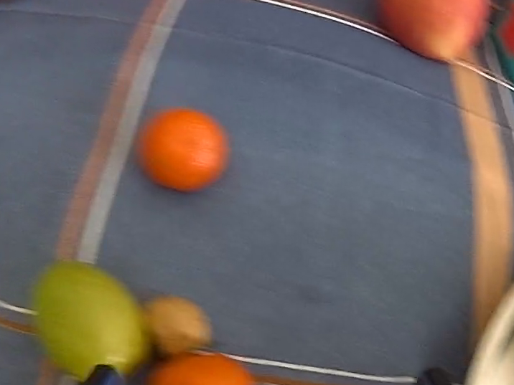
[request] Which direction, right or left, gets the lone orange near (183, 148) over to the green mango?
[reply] Left
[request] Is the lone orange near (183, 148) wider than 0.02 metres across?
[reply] Yep
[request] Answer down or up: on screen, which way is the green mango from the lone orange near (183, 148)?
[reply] Down
